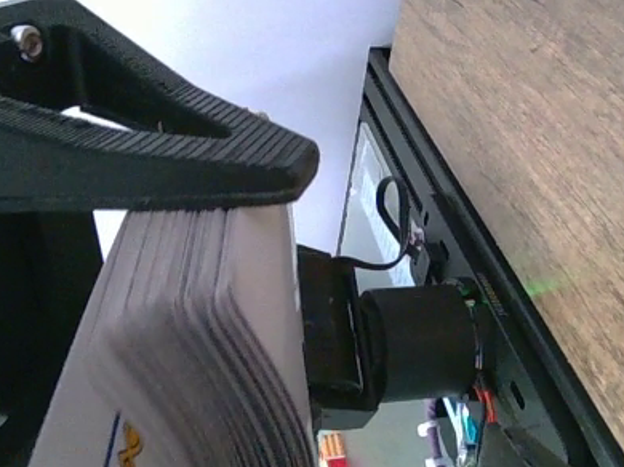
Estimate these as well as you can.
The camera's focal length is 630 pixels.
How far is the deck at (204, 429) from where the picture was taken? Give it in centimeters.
8.1 cm
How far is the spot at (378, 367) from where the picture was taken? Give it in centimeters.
31.3 cm
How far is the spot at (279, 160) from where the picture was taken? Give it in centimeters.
10.1 cm
